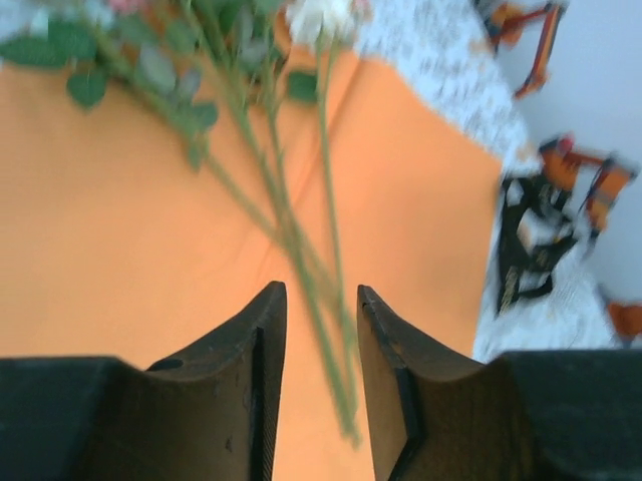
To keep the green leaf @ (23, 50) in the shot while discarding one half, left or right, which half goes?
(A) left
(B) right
(B)
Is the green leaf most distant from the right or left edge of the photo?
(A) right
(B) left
(A)
